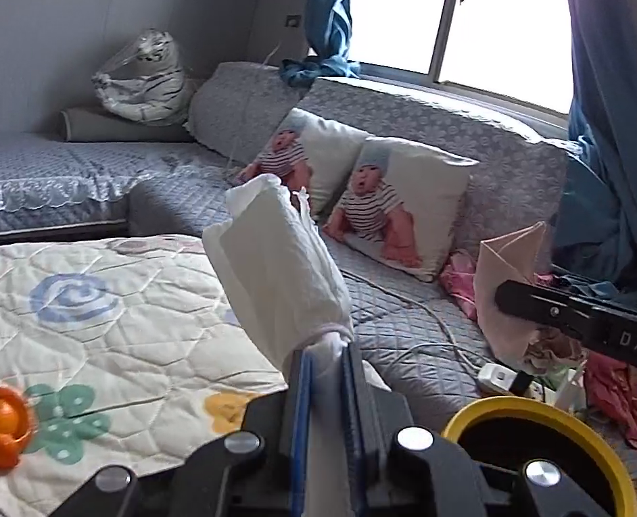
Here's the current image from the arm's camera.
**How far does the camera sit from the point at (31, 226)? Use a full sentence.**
Seen from the camera, the point at (31, 226) lies at a depth of 115.5 centimetres.

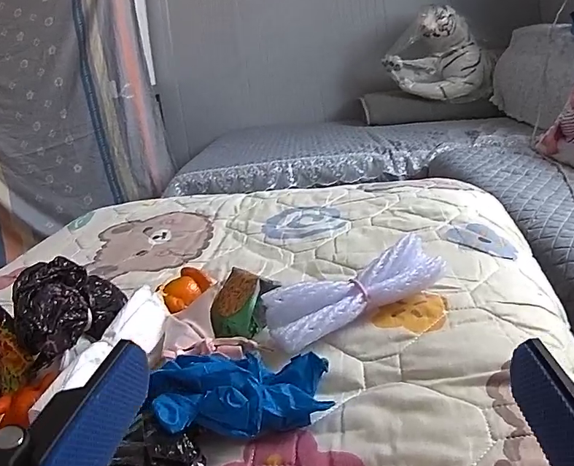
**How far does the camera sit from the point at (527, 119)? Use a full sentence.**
Seen from the camera, the point at (527, 119) lies at a depth of 179.6 centimetres.

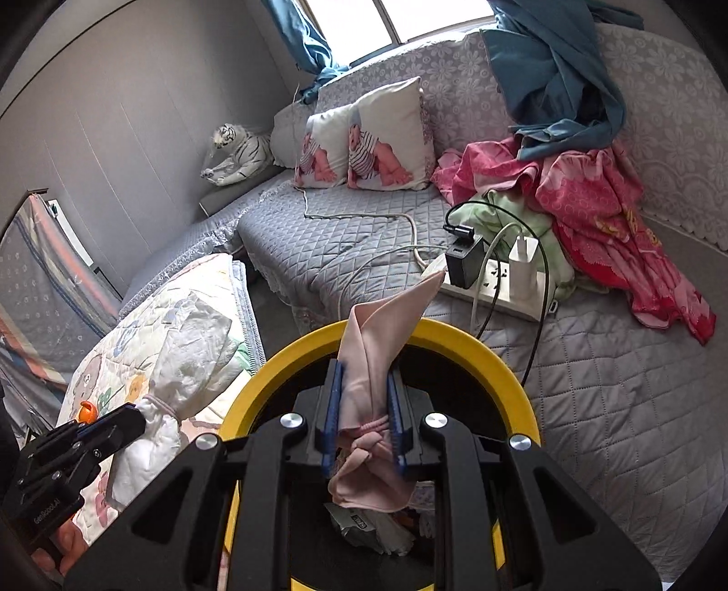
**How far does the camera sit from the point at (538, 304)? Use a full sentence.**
Seen from the camera, the point at (538, 304) lies at a depth of 30.6 centimetres.

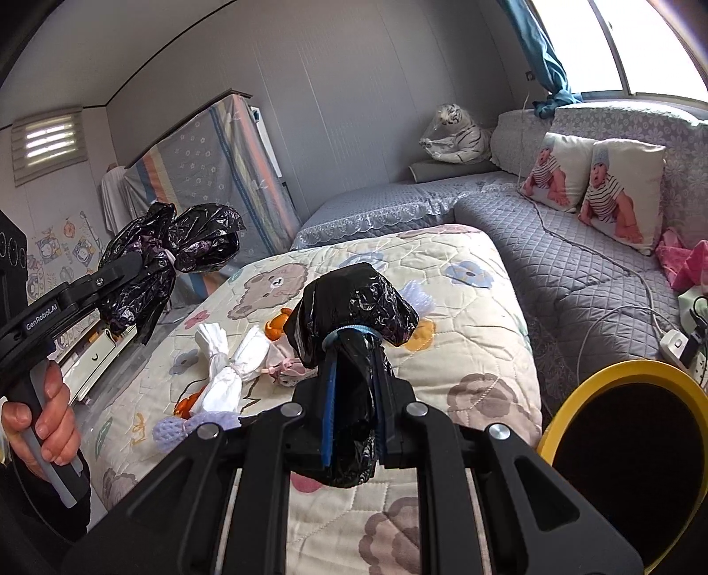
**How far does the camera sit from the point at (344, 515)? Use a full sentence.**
Seen from the camera, the point at (344, 515) lies at a depth of 15.6 centimetres.

